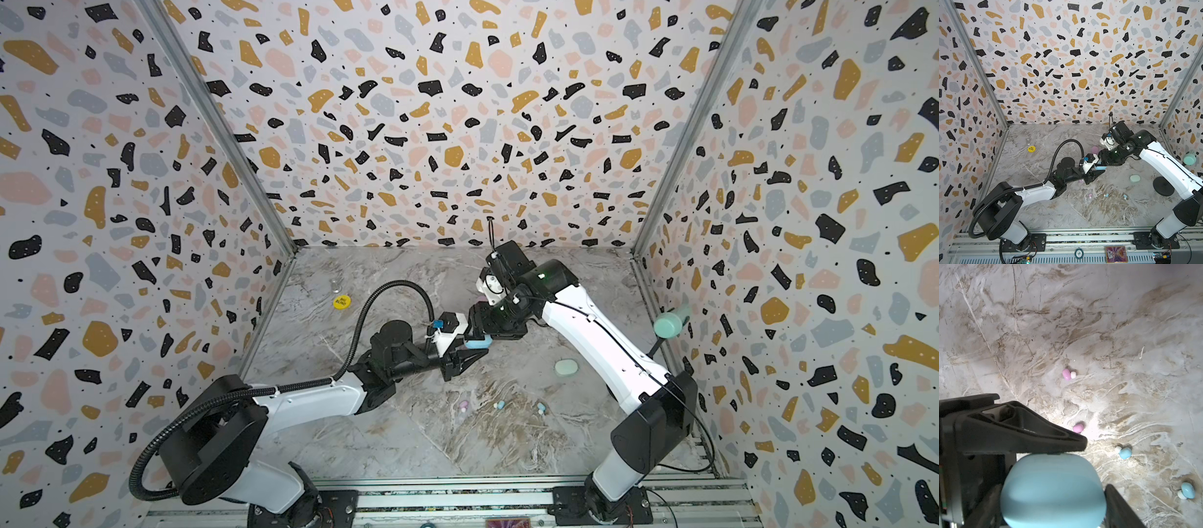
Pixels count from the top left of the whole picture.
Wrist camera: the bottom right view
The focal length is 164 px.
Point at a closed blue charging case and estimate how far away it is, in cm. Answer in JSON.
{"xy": [1051, 511], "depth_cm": 8.7}
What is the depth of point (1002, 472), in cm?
14.7
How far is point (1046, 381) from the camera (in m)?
0.340
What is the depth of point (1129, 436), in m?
0.284
